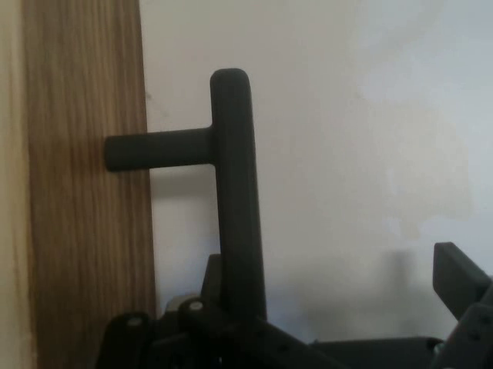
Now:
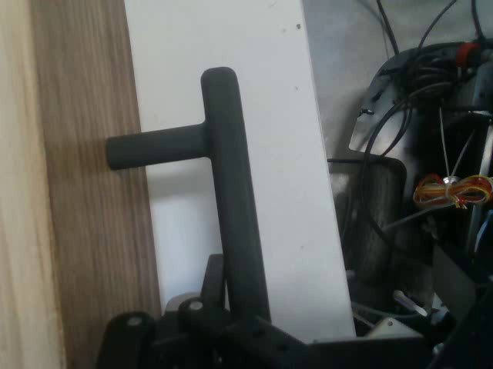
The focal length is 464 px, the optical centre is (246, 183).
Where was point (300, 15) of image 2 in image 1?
out of view
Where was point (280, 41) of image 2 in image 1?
out of view
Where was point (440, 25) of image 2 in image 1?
out of view
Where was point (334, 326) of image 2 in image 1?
out of view
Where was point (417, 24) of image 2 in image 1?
out of view
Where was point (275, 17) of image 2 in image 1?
out of view
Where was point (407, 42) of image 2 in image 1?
out of view
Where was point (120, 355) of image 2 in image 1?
on the gripper
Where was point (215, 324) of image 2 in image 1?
on the gripper
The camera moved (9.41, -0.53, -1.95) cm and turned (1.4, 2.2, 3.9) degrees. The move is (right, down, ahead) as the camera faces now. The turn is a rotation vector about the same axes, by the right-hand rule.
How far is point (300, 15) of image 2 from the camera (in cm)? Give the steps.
Same point in image 1: out of view, so can't triangulate
Estimated depth ≈ 26.2 cm
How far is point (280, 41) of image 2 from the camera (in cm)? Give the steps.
Same point in image 1: out of view, so can't triangulate
Estimated depth ≈ 26.1 cm
